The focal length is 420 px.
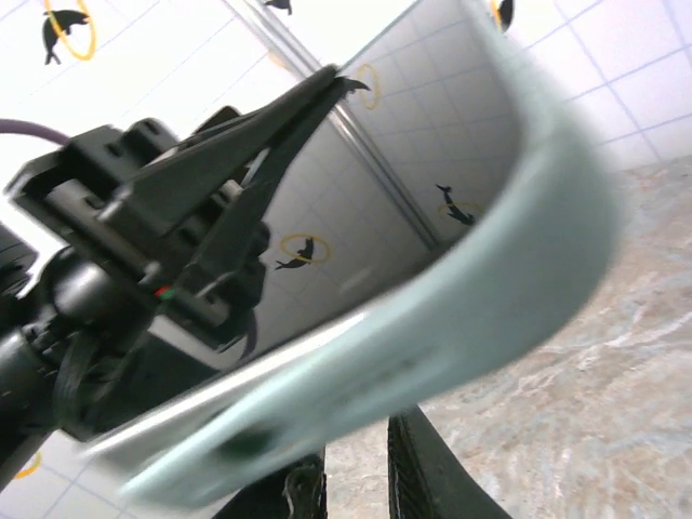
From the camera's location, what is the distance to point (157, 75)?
67.6 centimetres

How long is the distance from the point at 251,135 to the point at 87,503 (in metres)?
0.723

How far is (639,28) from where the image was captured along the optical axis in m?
0.402

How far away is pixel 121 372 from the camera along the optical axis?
178mm

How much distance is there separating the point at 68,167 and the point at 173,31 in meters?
0.671

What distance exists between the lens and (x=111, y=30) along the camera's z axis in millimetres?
650

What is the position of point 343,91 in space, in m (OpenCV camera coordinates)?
(-0.002, -0.058, 0.145)

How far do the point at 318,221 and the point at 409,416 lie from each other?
69.4cm

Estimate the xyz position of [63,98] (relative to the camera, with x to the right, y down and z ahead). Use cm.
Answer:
(-42.8, -24.0, 62.4)

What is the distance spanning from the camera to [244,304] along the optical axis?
154 millimetres

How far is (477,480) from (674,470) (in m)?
0.147

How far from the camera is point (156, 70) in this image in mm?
675

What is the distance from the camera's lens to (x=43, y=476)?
23.56 inches

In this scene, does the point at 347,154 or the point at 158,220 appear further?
the point at 347,154

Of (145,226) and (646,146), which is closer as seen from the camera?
(145,226)

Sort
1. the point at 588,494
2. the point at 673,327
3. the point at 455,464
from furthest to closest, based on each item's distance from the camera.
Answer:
the point at 673,327
the point at 588,494
the point at 455,464

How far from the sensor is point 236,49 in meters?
0.726

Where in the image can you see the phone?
(411, 195)
